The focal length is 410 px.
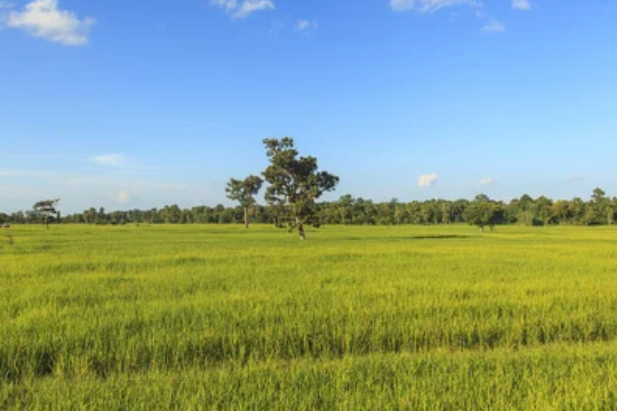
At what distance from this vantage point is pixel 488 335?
687cm

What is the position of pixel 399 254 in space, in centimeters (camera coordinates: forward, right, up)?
(2080, 466, -252)

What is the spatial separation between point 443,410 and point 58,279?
1188 cm

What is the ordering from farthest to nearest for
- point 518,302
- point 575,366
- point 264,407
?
point 518,302 → point 575,366 → point 264,407

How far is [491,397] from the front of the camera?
13.1 ft

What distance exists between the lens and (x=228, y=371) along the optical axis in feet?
17.3

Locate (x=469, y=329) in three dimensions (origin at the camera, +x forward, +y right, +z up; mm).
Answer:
(6943, 2753, -2116)

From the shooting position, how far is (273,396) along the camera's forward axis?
166 inches

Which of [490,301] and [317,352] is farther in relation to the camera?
[490,301]

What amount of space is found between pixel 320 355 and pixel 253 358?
3.33 ft

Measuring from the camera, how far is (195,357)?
6.04 meters

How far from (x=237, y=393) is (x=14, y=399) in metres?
2.36

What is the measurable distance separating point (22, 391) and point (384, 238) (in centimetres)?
3473

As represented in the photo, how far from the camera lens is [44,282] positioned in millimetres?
11533

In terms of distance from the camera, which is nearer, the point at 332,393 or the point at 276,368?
the point at 332,393

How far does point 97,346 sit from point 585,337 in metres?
7.94

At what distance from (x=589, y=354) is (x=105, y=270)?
14328 millimetres

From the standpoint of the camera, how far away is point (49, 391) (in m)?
4.63

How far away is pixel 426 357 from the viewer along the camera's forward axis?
5674 millimetres

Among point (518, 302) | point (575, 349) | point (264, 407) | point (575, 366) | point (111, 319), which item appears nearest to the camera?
point (264, 407)

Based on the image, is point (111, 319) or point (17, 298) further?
point (17, 298)

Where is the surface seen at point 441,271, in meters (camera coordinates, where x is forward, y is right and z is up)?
(13.73, 4.49, -2.24)

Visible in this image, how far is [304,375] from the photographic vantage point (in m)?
4.83
